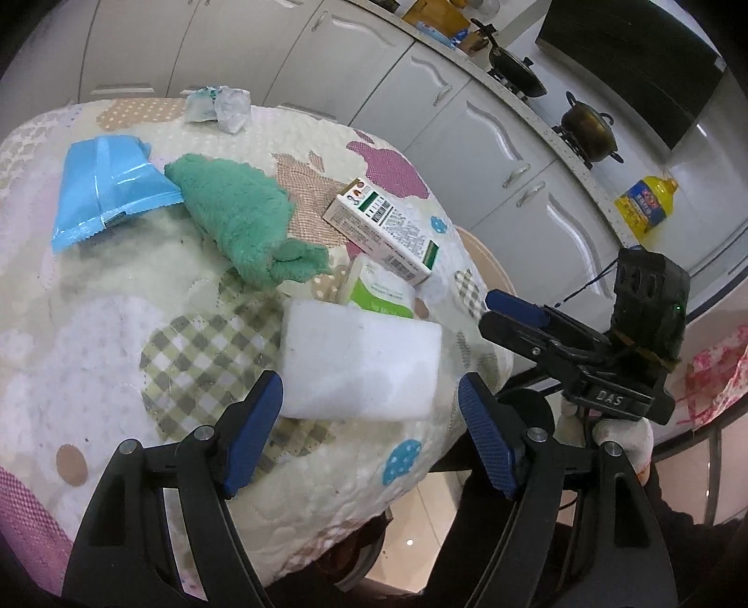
Across, is the white foam block at [346, 362] bigger than 100 mm? (yes/no) no
The dark pot at [583, 121] is how far from the white foam block at [346, 362]? 1102 mm
Out of the white foam block at [346, 362] and the dark pot at [583, 121], which one is the farther away? the dark pot
